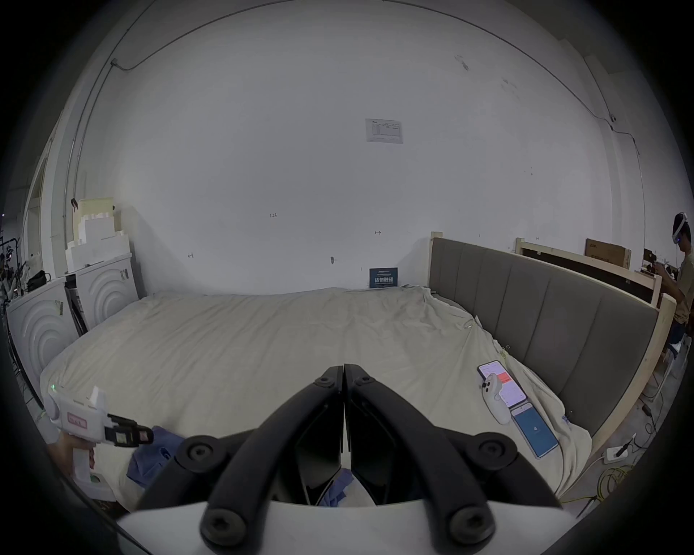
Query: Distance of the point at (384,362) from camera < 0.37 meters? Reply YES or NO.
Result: NO
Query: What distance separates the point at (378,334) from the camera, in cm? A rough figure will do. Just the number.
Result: 70
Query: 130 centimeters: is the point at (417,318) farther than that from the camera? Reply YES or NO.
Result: NO
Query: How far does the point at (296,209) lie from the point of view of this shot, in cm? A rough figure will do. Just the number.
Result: 112
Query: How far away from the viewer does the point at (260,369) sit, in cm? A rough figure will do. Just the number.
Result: 52
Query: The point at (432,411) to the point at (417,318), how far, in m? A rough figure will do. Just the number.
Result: 0.44
